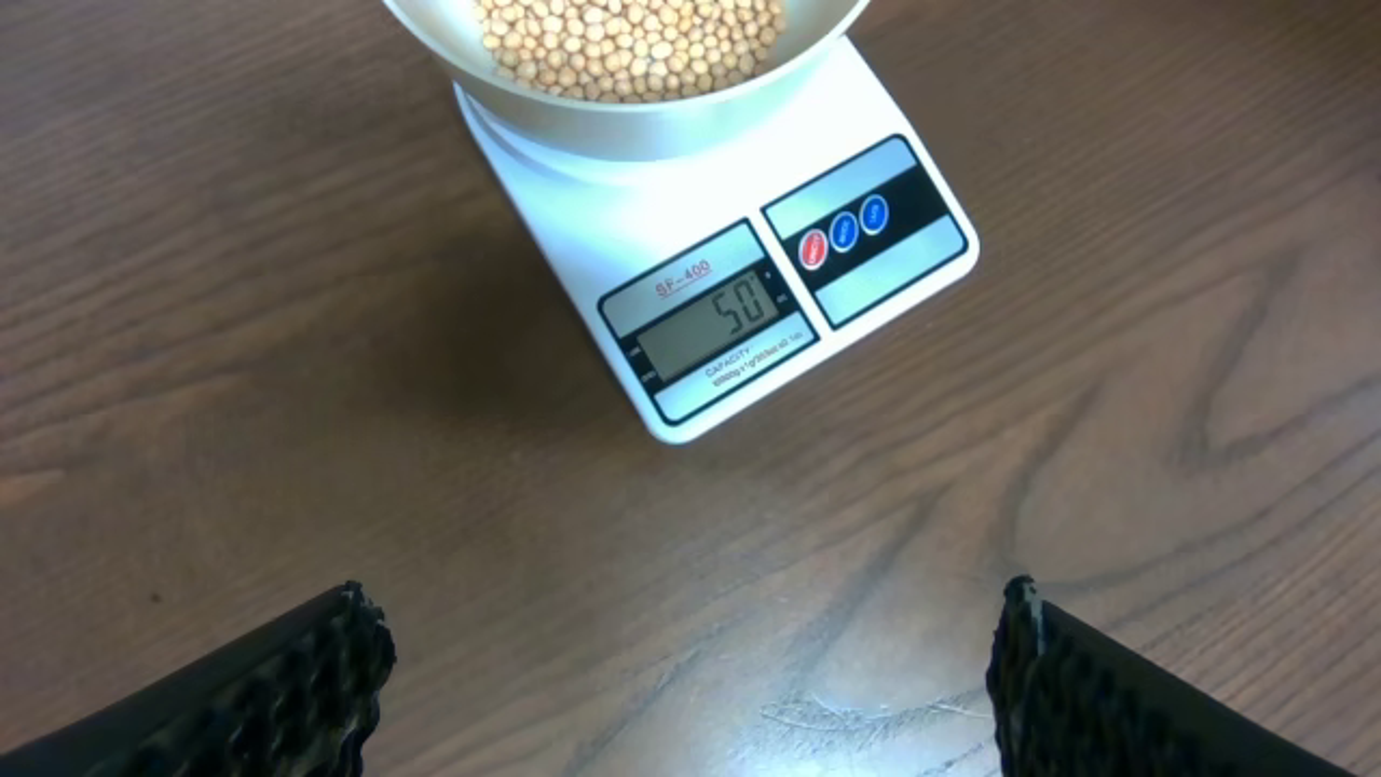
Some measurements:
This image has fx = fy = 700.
**How is the display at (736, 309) positioned relative to the camera? Give its x, y, z in centimetres, where the axes are x right, y down, z forward.**
[1.5, -3.1, 26.9]

